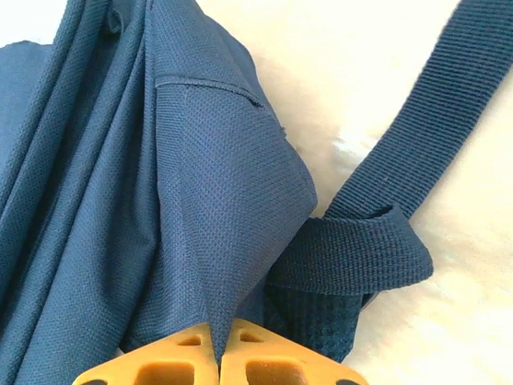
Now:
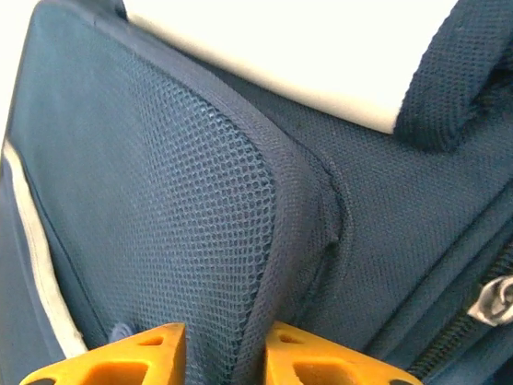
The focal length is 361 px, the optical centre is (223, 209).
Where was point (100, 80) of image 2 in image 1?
out of view
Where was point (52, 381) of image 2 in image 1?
on the gripper
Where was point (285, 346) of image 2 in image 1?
on the gripper
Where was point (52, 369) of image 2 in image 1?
on the gripper
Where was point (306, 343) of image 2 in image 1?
on the gripper
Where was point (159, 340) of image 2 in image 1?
on the gripper
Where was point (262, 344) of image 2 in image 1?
on the gripper
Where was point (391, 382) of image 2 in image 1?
on the gripper
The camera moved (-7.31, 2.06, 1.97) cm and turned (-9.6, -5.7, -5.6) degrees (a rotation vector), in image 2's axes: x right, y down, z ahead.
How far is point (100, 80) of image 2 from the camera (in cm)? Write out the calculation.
In image 1: out of view, so can't triangulate
Estimated depth: about 13.7 cm
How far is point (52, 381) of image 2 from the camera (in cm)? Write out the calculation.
In image 1: it moves with the camera, so can't triangulate
Estimated depth: about 6.3 cm
